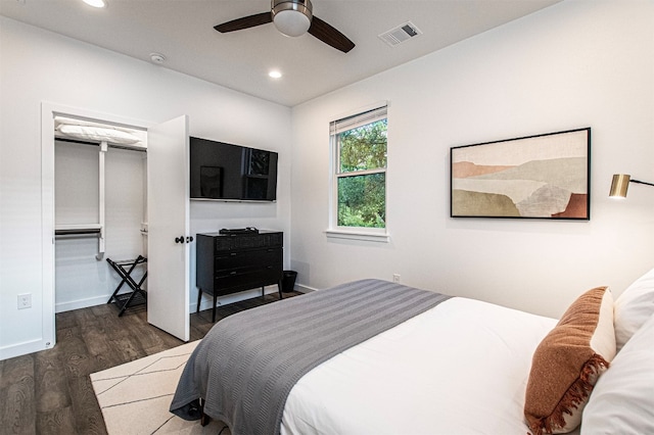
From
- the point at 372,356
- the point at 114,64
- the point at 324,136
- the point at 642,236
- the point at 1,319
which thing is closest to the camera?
the point at 372,356

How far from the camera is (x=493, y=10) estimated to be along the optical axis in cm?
234

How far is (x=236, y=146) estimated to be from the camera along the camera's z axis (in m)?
3.73

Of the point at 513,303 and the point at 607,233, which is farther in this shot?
the point at 513,303

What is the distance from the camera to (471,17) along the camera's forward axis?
243 centimetres

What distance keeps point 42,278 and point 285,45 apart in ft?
9.83

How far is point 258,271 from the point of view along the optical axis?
145 inches

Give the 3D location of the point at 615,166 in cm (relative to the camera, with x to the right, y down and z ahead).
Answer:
(197, -35, 206)

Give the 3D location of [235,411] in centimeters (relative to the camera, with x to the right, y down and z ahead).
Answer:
(-38, 79, 124)

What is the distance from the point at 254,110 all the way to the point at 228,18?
1.69 meters

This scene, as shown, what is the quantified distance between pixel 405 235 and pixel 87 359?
3.04 metres

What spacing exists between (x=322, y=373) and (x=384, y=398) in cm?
25

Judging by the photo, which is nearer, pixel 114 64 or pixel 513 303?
pixel 513 303

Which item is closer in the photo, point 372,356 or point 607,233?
point 372,356

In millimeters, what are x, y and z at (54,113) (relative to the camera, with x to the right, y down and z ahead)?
(-2414, -919, 2676)

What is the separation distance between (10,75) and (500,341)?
3.96m

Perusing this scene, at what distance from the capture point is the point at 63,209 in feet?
12.1

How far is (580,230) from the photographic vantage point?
2201 millimetres

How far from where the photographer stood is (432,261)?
300cm

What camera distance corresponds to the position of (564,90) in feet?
7.41

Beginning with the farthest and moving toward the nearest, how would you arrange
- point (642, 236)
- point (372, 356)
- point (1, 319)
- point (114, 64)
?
point (114, 64)
point (1, 319)
point (642, 236)
point (372, 356)

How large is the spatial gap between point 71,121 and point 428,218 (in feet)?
13.5

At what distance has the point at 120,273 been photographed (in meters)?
3.77
